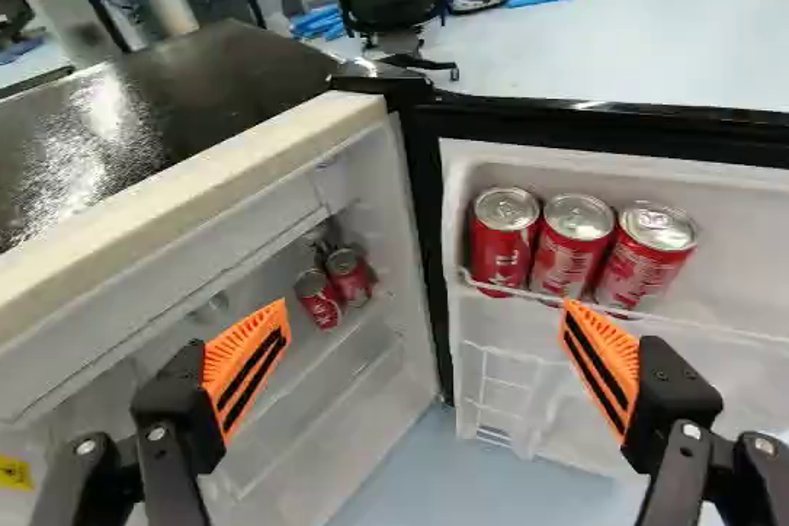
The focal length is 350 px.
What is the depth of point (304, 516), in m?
0.718
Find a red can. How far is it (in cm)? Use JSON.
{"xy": [504, 214], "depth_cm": 28.9}
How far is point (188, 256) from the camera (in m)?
0.324
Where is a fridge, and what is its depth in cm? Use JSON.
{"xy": [766, 308], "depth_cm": 29.5}
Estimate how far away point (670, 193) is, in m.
0.268
